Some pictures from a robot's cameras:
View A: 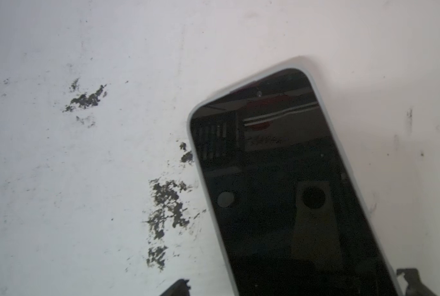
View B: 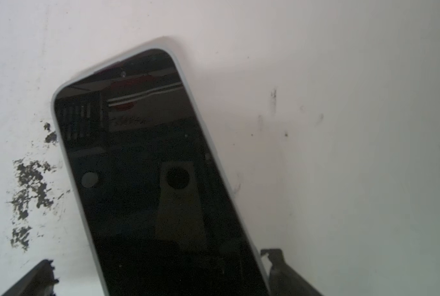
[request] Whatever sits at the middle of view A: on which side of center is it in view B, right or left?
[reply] Left.
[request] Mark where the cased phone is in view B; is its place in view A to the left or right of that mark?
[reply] Right.
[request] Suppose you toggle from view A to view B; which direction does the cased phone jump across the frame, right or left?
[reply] Left.
